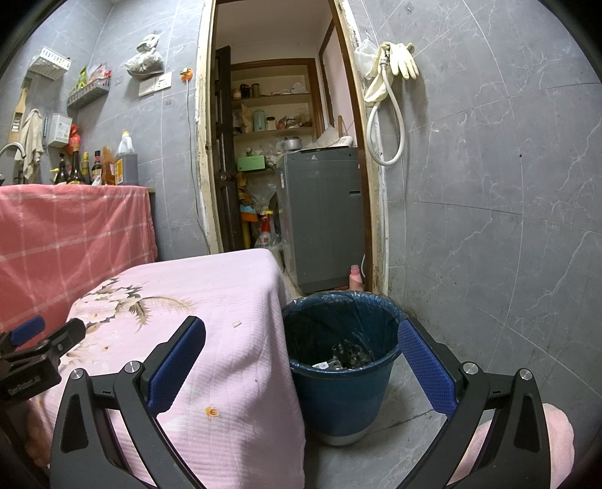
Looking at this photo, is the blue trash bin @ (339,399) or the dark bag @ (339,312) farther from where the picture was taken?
Looks like the dark bag.
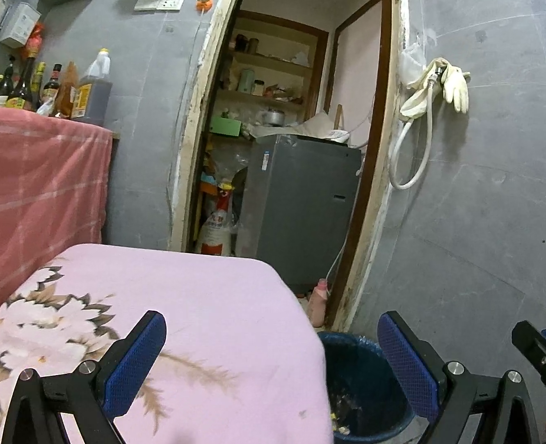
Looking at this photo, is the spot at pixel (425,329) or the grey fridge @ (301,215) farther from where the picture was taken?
Looks like the grey fridge @ (301,215).
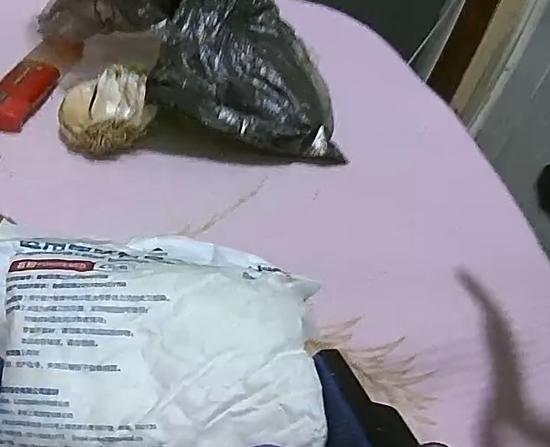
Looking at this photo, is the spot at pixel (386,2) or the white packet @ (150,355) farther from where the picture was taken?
Looks like the spot at pixel (386,2).
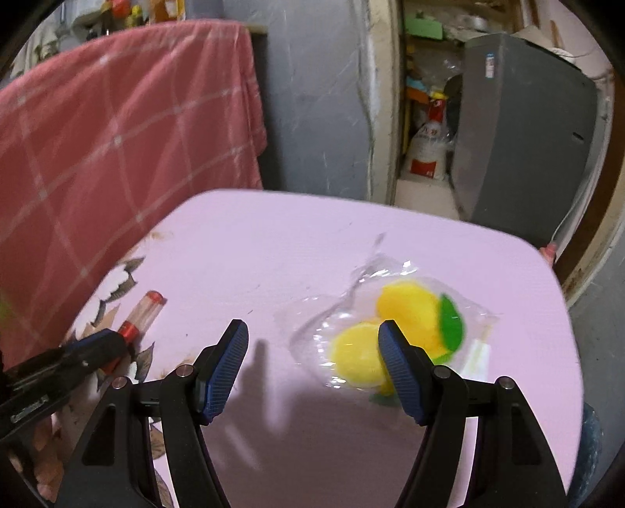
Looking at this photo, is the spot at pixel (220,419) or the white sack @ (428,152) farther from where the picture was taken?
Looks like the white sack @ (428,152).
